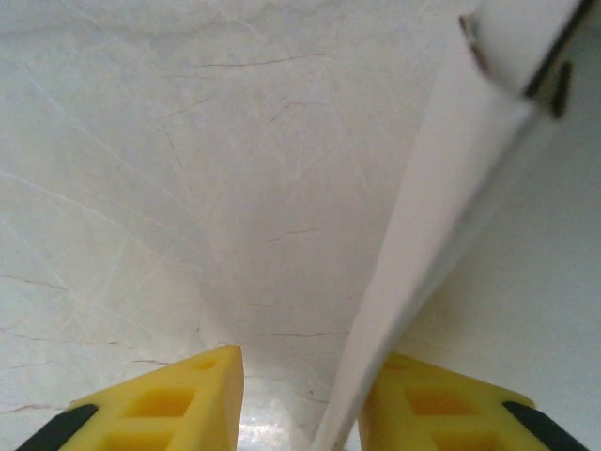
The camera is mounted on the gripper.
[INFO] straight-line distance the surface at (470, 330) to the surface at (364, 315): 37 mm
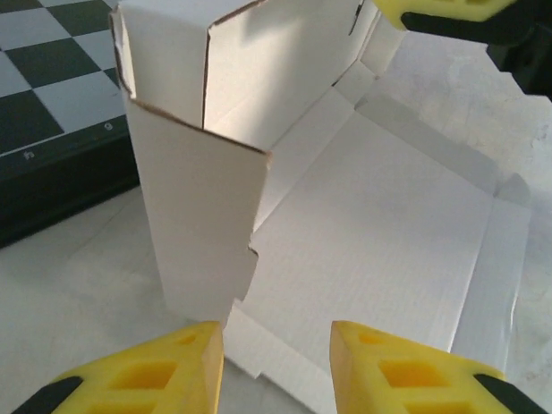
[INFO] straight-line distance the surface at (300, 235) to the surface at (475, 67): 345 mm
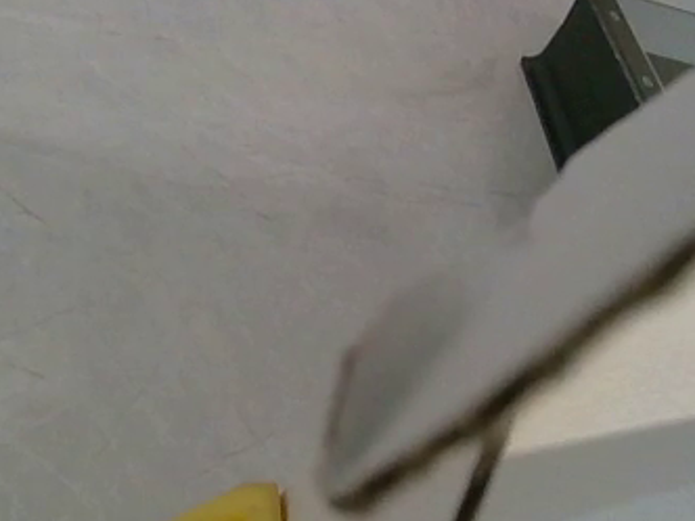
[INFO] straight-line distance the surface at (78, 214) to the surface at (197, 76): 76 mm
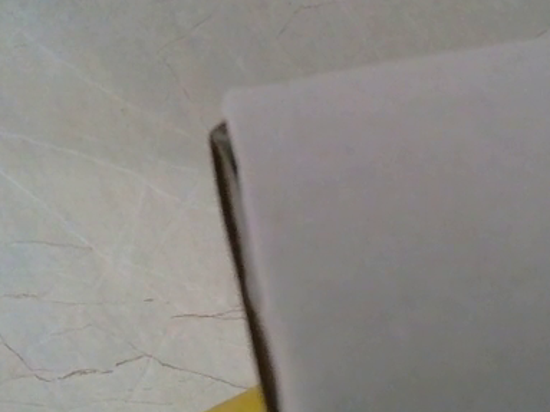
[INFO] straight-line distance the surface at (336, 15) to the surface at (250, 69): 29 mm
